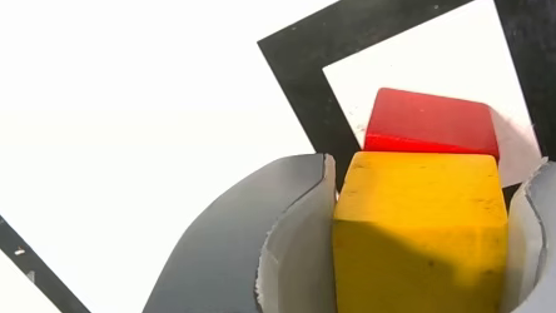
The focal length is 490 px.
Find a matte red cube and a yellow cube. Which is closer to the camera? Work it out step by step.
Matte red cube: at (420, 123), depth: about 15.2 cm
Yellow cube: at (420, 224), depth: about 11.0 cm
Compare the depths: 11.0 < 15.2
Closer: yellow cube
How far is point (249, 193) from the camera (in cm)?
10.2
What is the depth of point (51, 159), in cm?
22.1
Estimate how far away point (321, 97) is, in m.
0.18
